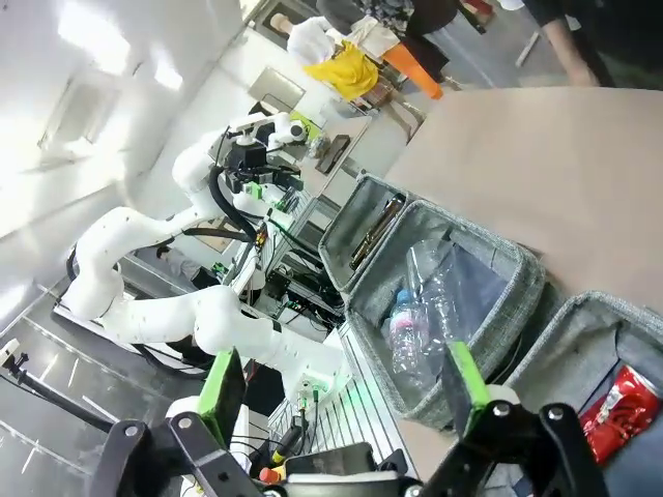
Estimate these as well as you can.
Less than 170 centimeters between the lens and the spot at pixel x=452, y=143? Yep
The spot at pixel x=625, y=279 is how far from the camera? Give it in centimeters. ~30.2 centimeters
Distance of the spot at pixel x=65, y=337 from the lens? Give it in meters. ~3.684 meters
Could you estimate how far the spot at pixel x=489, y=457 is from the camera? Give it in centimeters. ~8.3 centimeters
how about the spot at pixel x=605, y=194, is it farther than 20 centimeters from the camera Yep
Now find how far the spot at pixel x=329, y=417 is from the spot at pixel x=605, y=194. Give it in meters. ~0.789 meters
